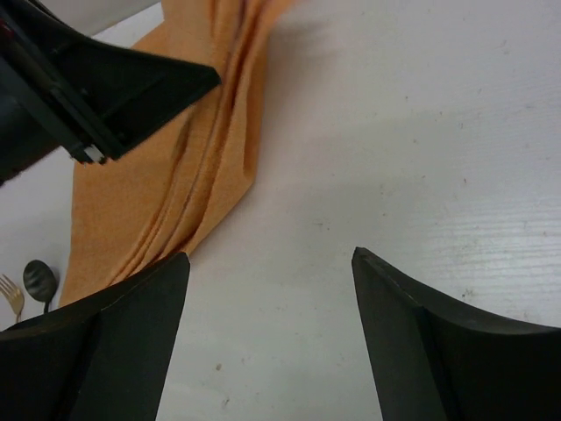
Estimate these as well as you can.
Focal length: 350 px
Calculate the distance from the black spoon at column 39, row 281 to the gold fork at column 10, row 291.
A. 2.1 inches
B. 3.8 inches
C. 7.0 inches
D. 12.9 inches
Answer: B
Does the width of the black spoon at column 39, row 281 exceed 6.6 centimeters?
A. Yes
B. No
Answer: B
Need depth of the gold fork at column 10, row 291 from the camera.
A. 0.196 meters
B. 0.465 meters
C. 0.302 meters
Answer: B
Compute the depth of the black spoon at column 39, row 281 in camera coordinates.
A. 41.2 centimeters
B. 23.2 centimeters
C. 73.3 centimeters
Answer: A
